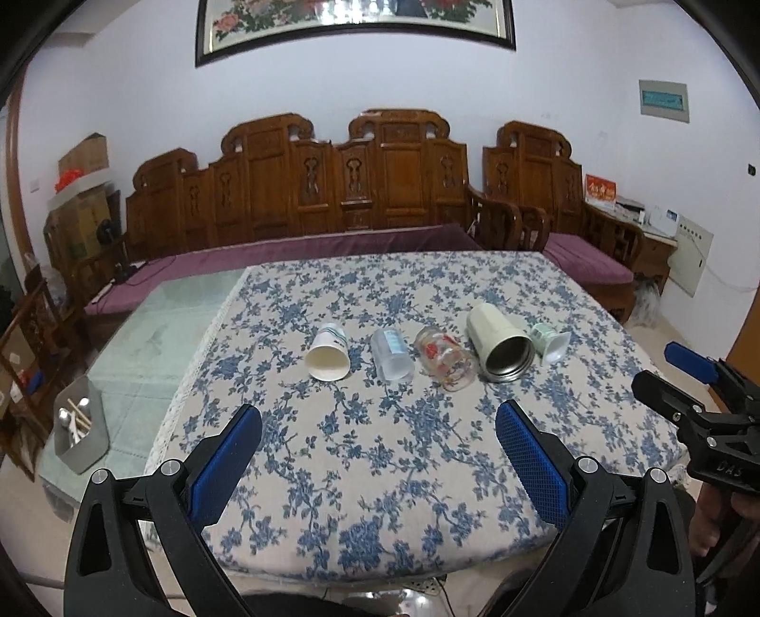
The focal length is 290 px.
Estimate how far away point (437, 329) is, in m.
0.482
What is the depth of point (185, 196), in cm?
130.0
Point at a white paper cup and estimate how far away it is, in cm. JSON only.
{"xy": [328, 363], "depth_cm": 44.7}
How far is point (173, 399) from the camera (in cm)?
41.3
